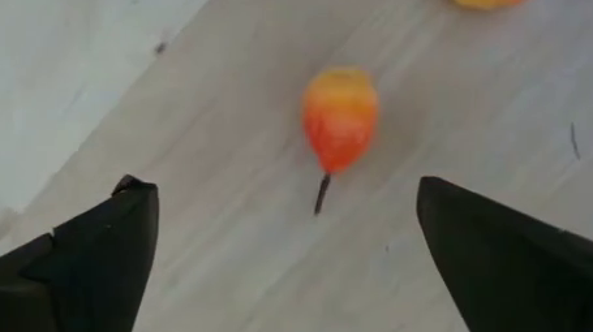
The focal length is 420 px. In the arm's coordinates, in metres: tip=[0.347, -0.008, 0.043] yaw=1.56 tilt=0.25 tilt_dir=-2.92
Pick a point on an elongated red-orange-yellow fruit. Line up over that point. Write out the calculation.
Elongated red-orange-yellow fruit: at (342, 96)
Where the gripper would land: (283, 156)
Gap right in the picture ~ 0.018 m
Gap up in the picture ~ 0.023 m
Picture right, in the arm's axes = (cos(yaw), sin(yaw)) = (cos(1.56), sin(1.56)) = (0.011, 1.000)
Picture up, in the arm's axes = (-sin(yaw), cos(yaw)) = (-1.000, 0.011)
Move = gap right * picture right + gap up * picture up = 0.018 * (0.011, 1.000) + 0.023 * (-1.000, 0.011) = (-0.023, 0.018) m
Target = tip + move = (0.347, -0.008) + (-0.023, 0.018) = (0.324, 0.010) m
Distance to move = sqrt((-0.023)**2 + 0.018**2) = 0.029 m
Lined up before moving (within 0.02 m)? 0.029 >= 0.02, so no
